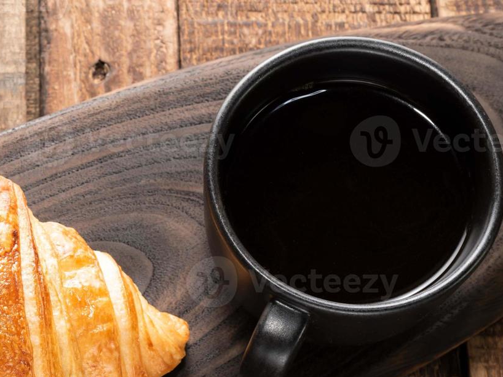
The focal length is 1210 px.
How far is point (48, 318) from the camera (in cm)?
34.9
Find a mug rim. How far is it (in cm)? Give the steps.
Position in the image: (394, 52)
Edge pixels: (212, 128), (500, 223)
Span in pixels = √((500 − 212)² + (223 − 128)²) = 303 px
Real span ≈ 8.5 cm
Depth = focal length × real span / span in pixels = 1210 × 8.5 / 303 = 33.9 cm
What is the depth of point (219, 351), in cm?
38.5
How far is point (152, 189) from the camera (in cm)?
39.9
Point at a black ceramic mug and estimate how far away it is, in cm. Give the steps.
Position in the image: (237, 205)
Edge pixels: (245, 376), (418, 53)
Span in pixels = √((418 − 245)² + (376 − 53)²) = 366 px
Real span ≈ 10.5 cm
Depth = focal length × real span / span in pixels = 1210 × 10.5 / 366 = 34.7 cm
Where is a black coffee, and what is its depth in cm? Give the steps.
Position in the image: (347, 192)
Edge pixels: (229, 151), (464, 236)
Span in pixels = √((464 − 229)² + (236 − 151)²) = 250 px
Real span ≈ 7.4 cm
Depth = focal length × real span / span in pixels = 1210 × 7.4 / 250 = 35.8 cm
